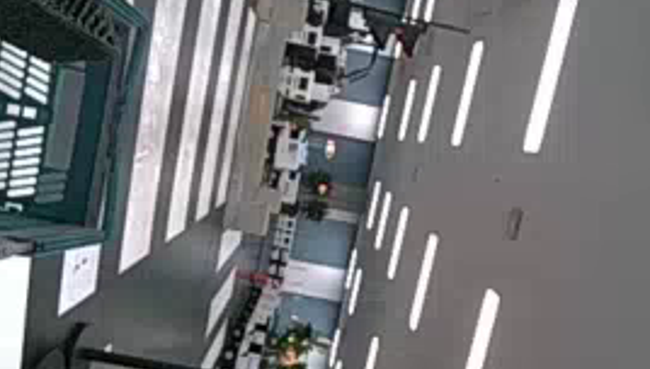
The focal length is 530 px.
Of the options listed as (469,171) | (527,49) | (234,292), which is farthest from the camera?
(234,292)

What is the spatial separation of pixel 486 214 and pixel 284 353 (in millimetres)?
6998

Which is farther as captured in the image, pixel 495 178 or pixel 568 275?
pixel 495 178

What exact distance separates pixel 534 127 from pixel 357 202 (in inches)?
406.93

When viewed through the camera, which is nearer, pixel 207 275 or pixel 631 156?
pixel 631 156

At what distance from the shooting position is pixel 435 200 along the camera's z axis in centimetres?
708.9

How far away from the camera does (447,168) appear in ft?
22.233

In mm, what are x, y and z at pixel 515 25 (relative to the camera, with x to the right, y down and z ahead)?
(1881, -1568, 5326)

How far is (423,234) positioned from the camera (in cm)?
738.1

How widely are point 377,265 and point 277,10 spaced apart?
5840 millimetres

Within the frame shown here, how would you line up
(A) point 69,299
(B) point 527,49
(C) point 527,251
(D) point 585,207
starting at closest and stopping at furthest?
(A) point 69,299 → (D) point 585,207 → (C) point 527,251 → (B) point 527,49

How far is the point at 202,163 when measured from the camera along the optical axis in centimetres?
486.7

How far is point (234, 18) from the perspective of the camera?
16.547ft

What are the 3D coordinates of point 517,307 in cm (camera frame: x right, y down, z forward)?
(140.5, 89.8, 380.0)

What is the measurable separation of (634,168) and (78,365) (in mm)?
3114

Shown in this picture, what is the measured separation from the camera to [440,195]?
270.11 inches

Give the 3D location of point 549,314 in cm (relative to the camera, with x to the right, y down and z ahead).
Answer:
(143.2, 83.3, 332.5)

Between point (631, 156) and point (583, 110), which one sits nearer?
point (631, 156)

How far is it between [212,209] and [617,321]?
4.191 m

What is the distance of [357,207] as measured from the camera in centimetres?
1448.5

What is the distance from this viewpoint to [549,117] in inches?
158.88

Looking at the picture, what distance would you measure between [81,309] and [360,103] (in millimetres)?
12207

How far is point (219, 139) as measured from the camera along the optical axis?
212.96 inches
